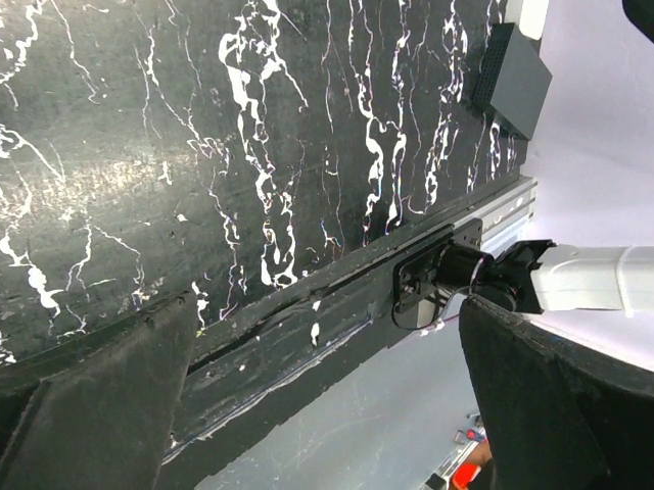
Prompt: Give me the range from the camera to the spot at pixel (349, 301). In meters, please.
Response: Estimated at 0.493 m.

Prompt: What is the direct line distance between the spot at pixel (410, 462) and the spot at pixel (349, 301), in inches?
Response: Around 15.6 in, point to point.

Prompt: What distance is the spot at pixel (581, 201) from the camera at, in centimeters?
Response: 71.2 cm or so.

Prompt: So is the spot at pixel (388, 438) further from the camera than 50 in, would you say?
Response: no

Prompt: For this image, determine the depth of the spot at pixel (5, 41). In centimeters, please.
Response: It's roughly 22.5 cm from the lens.

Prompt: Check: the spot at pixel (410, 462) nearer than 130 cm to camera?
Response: yes

